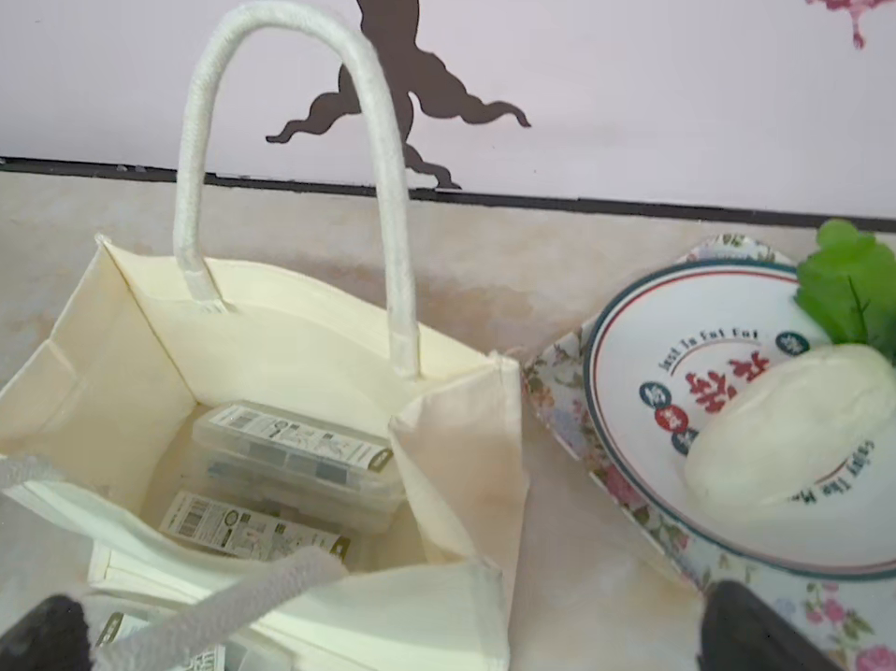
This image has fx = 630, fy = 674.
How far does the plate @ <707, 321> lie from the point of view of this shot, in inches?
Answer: 16.2 inches
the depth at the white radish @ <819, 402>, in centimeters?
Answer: 31.6 centimeters
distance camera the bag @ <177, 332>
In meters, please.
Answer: 0.353 meters
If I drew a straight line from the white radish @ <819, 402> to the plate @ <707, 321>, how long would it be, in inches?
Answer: 4.0 inches
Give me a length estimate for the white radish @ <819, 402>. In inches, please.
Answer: 4.9 inches
